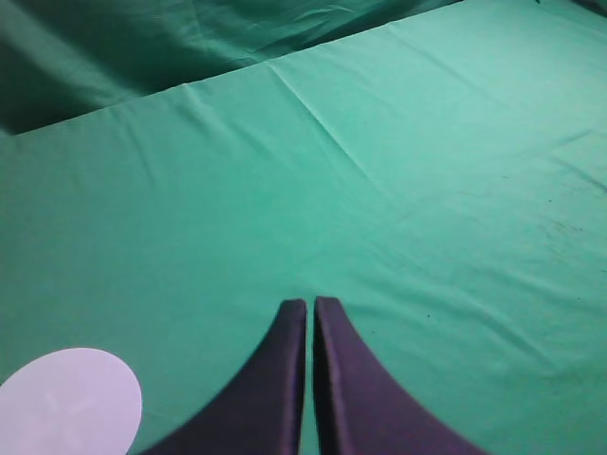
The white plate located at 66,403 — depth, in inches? About 14.8in.
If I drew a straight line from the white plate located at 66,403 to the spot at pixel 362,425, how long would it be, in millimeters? It's about 387mm.
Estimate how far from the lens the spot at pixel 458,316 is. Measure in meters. It's 0.423m away.
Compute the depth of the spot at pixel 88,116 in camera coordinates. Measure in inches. About 25.3in from the camera.
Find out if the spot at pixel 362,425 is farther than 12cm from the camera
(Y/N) N.
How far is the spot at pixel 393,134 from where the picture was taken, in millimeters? 596mm.
